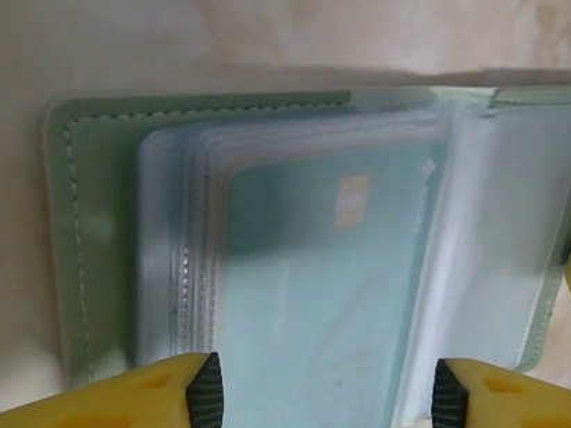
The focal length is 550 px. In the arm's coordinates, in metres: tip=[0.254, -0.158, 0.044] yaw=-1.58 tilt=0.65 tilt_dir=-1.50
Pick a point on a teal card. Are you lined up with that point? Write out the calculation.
Teal card: at (307, 305)
Going straight down, the gripper lands at: (267, 321)
Offset right in the picture ≈ 0.010 m
Offset up in the picture ≈ 0.000 m
Picture right, in the arm's axes = (cos(yaw), sin(yaw)) = (cos(-1.58), sin(-1.58)) = (-0.009, -1.000)
Picture up, in the arm's axes = (-sin(yaw), cos(yaw)) = (1.000, -0.009)
Move = offset right × picture right + offset up × picture up = 0.010 × (-0.009, -1.000) + 0.000 × (1.000, -0.009) = (0.000, -0.010) m
Goal = tip + move = (0.254, -0.158) + (0.000, -0.010) = (0.254, -0.168) m
Distance to move = √(0.000² + (-0.010)²) = 0.010 m
Lined up (within 0.02 m)? 0.010 < 0.02, so yes
